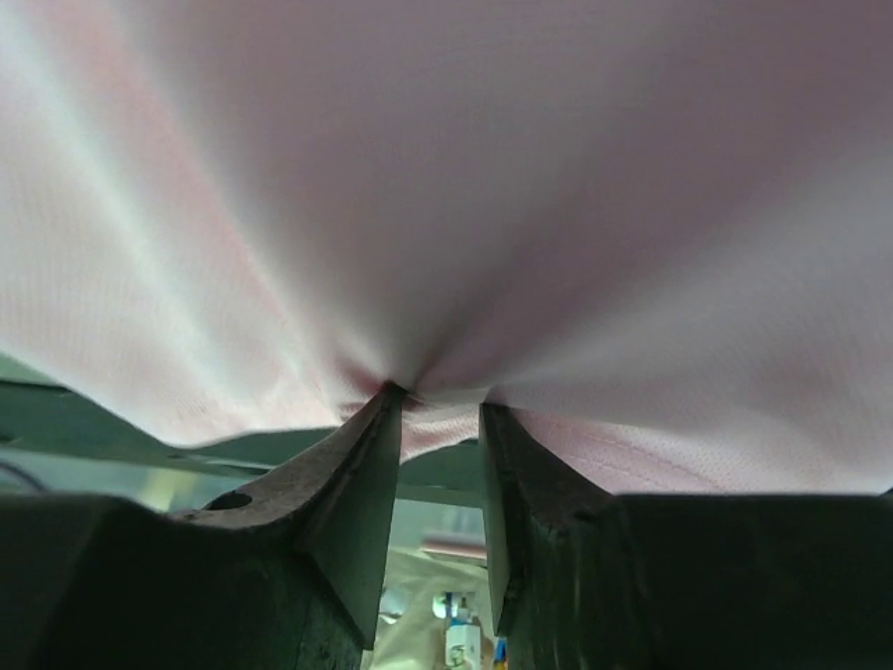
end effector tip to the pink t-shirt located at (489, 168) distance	69 mm
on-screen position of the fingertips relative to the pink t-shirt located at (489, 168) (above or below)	below
